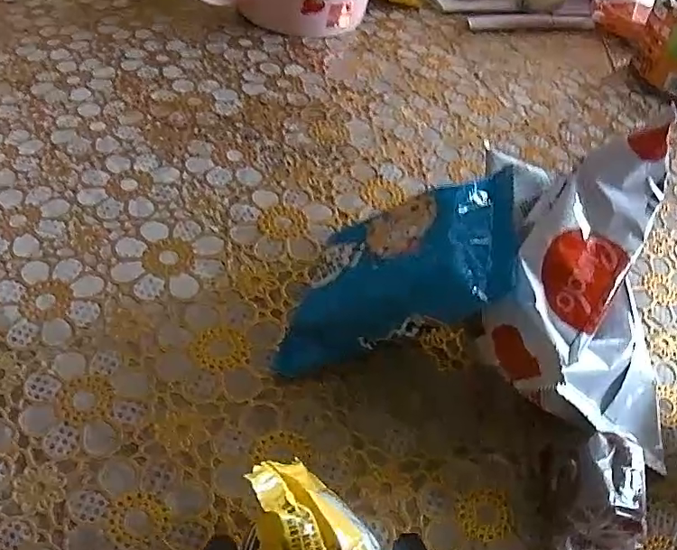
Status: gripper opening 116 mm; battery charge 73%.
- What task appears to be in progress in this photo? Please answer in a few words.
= Handling or tidying items on a table.
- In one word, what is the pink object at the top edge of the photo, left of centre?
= Cup
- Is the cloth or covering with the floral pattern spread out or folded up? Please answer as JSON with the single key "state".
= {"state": "spread out"}
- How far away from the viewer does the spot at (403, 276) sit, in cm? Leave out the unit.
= 20.5
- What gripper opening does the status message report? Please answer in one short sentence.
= The reported gripper opening is 116 mm.
